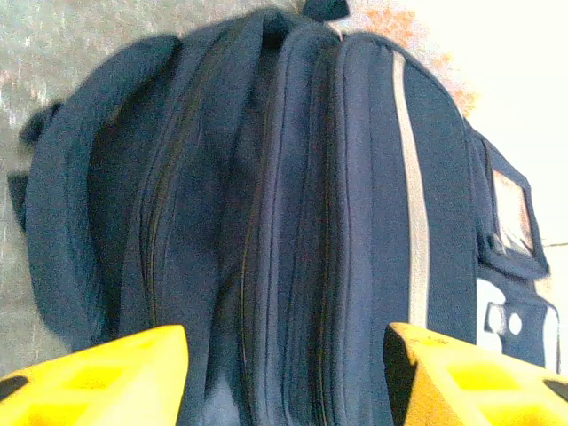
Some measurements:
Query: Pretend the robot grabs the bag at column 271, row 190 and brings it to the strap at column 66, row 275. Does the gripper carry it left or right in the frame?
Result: left
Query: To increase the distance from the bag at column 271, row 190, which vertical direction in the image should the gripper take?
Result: down
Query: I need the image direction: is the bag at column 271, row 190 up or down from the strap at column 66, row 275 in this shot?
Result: up
